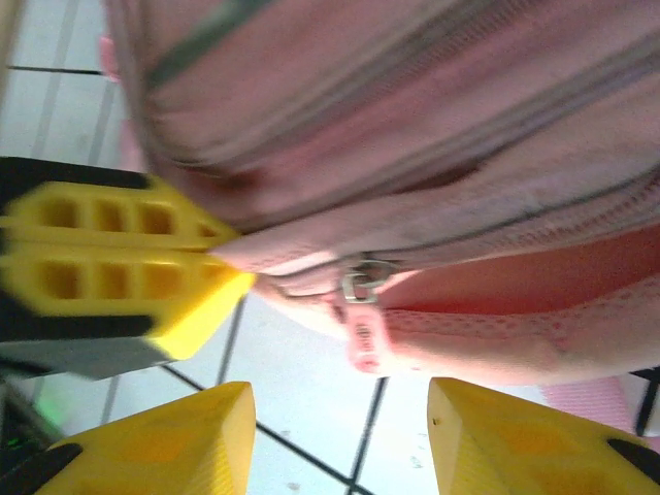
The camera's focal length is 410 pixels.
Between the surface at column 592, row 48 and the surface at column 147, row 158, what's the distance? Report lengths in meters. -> My estimate is 0.160 m.
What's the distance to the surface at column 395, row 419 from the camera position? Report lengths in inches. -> Close to 7.7 in.
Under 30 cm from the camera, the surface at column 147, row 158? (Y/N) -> Y
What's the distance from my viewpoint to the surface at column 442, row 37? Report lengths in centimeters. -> 11.2 cm from the camera.
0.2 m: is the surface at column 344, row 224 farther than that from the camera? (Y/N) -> N
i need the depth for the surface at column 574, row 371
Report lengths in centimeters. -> It's 10.3 cm away.
